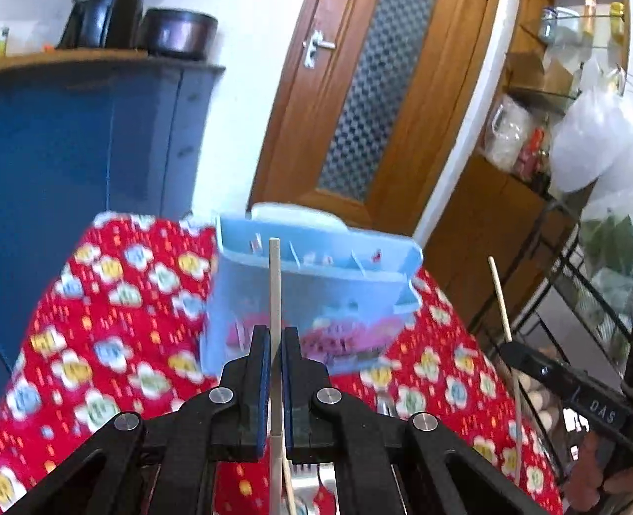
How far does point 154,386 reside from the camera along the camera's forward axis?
0.22 meters

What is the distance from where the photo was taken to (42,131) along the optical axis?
0.34 m

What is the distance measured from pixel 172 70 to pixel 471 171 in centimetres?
123.5

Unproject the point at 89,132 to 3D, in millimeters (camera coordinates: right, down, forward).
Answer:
(-478, -272, 483)

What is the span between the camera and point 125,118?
60.9 cm

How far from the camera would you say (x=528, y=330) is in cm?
62.4

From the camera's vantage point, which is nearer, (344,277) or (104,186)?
(344,277)

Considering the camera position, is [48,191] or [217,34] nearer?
[48,191]

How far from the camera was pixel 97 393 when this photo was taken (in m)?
0.18

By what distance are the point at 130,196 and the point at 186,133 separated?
431 millimetres

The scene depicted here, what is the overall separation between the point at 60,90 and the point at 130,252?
35.8cm

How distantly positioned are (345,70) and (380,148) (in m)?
0.40

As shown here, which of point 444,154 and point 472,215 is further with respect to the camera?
point 444,154

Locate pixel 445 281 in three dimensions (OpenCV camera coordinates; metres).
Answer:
(0.551, 0.101, 1.222)

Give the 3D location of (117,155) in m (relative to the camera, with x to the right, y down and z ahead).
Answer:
(-0.510, -0.268, 0.645)

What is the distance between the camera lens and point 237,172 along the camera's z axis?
1.43 meters

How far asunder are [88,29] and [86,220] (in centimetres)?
56.9

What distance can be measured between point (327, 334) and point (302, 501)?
141 millimetres

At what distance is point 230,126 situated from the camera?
1.30 metres

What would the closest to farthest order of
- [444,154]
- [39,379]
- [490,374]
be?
1. [39,379]
2. [490,374]
3. [444,154]

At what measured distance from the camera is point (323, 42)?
1075mm

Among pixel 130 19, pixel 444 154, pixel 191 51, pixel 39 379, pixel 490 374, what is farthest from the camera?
pixel 444 154

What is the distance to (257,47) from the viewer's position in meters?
1.11
